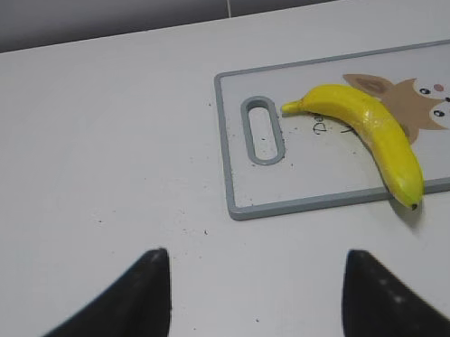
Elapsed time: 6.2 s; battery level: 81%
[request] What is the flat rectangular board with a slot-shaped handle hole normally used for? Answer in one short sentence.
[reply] It is normally used for cutting food on.
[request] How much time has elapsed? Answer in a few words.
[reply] 6.2 s
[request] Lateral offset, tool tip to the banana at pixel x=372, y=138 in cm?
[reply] 12 cm right
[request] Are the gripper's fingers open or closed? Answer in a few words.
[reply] The gripper is open
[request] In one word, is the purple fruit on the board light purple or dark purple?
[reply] Yellow
